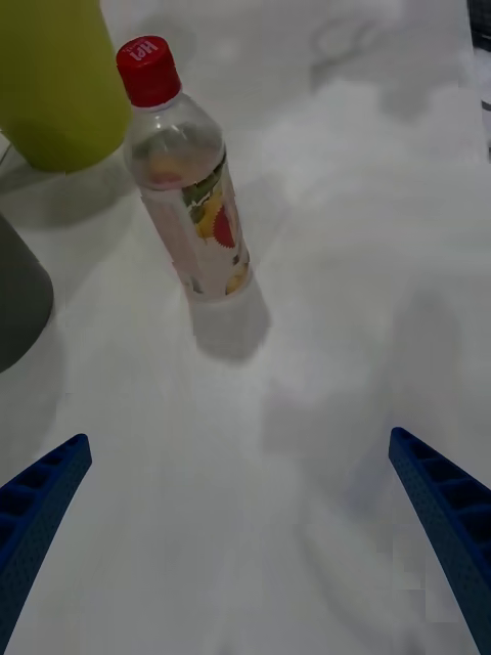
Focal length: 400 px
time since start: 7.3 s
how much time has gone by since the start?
it's been 7.3 seconds since the start.
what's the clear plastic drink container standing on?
a whitish surface
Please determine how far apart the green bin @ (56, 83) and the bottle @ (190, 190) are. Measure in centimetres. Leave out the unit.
27.6
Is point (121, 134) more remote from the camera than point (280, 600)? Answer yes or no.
yes
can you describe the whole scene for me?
a clear plastic bottle with a red cap and a fruit picture on its label stands on a pale surface with soft shadows. a yellow-green container and a dark grey one are partly visible at the left edge. two blue gripper fingers reach in from the bottom corners.
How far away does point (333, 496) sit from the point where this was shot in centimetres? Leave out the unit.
28.6
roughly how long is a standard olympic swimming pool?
50 metres
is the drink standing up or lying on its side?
standing upright
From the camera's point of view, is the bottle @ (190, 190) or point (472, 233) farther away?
point (472, 233)
